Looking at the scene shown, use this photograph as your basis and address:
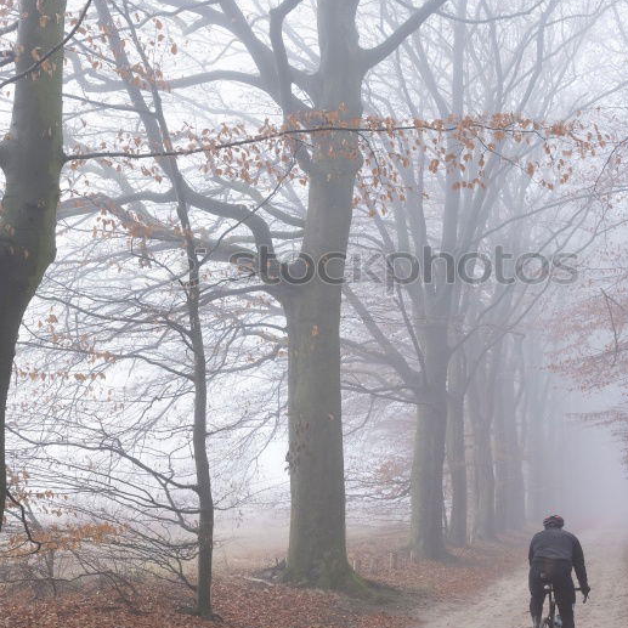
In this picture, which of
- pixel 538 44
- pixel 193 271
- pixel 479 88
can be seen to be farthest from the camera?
pixel 479 88

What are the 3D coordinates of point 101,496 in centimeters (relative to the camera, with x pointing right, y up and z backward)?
(-245, -210, -1233)

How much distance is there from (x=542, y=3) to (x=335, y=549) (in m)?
12.6

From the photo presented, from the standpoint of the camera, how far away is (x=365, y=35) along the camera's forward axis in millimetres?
24112

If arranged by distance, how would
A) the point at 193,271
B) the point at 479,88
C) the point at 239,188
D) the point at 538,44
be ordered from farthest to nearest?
the point at 479,88
the point at 538,44
the point at 239,188
the point at 193,271

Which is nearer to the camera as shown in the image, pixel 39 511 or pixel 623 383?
pixel 39 511

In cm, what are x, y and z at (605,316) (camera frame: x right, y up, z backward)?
(688, -6, -2431)

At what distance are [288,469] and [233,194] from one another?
6250 millimetres

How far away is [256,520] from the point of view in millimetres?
50561

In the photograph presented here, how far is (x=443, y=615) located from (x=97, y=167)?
29.0 ft

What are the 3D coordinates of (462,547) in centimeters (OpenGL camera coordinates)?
(408, -639, -2878)

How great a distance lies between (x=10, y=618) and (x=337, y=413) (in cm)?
683

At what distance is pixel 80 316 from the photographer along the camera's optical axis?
549 inches

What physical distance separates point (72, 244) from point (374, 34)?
387 inches

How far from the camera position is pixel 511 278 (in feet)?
87.7

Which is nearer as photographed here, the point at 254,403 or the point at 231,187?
the point at 231,187

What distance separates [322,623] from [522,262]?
16.9m

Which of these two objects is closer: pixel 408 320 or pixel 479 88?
pixel 408 320

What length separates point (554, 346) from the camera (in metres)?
46.7

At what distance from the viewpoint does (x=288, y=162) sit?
13.3 meters

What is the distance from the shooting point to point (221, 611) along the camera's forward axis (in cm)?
1396

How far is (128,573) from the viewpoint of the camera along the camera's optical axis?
46.9 feet

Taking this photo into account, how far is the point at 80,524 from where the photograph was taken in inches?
469
